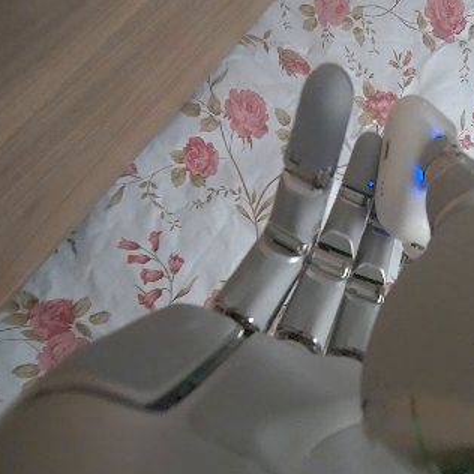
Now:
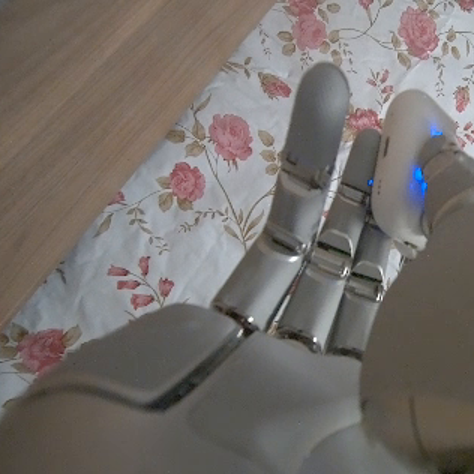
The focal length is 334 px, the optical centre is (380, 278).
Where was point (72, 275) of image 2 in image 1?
[83, 246]
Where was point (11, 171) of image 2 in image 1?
[23, 137]
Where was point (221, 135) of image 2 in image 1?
[237, 111]
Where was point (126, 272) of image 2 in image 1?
[137, 246]
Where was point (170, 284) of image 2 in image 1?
[180, 260]
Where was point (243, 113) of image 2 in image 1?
[260, 89]
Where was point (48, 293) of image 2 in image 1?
[59, 262]
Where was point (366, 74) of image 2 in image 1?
[389, 55]
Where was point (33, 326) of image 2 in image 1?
[44, 295]
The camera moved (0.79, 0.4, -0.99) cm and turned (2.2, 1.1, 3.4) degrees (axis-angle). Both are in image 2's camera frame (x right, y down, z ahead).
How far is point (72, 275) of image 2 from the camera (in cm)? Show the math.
Match in image 1: (83, 246)
Lens distortion: small
With the camera's turn undone = (83, 246) rotated by (-2.2, -1.1, -3.4) degrees = (71, 277)
Disparity in y = 277 - 275 = 2 px, too small to triangulate
Estimated depth ≈ 42.7 cm
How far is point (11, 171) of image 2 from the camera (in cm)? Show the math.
Match in image 1: (23, 137)
Lens distortion: small, but non-square pixels can throw off triangulation
Estimated depth ≈ 27.5 cm
